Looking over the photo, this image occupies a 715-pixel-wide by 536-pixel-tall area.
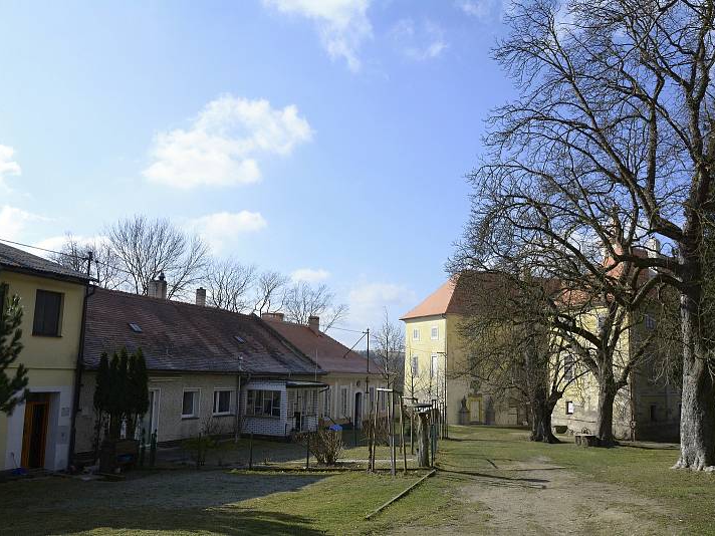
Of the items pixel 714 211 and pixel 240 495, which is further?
pixel 714 211

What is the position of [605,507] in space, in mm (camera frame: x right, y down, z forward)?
(4648, 4499, 11741)

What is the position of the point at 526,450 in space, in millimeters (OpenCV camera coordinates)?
(6685, 7205, 24671)

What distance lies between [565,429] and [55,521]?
36396 millimetres

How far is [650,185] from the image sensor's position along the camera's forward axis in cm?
1758

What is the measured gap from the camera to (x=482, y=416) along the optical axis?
4933cm

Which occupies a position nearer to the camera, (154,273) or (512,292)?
(512,292)

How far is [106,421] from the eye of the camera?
1957cm

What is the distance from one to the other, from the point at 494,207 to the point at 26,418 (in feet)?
49.2

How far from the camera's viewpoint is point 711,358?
56.7 feet

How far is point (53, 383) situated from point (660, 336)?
20.6 m

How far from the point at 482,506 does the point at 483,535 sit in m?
2.60

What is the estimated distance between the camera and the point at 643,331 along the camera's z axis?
114 feet

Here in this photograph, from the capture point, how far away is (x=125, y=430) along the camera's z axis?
20.6m

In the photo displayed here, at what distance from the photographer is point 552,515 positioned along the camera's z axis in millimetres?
11079

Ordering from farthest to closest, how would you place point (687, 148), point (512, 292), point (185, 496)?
point (512, 292), point (687, 148), point (185, 496)

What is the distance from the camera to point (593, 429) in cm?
3923

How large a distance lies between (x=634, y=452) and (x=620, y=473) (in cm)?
914

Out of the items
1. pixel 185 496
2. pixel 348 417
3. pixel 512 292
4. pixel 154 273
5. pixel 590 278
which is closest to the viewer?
pixel 185 496

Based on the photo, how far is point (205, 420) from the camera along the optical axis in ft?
83.8

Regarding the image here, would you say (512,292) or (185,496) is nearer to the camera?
(185,496)

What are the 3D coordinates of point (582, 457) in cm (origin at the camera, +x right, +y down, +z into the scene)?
(803, 675, 2226)

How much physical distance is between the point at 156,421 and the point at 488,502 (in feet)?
47.9
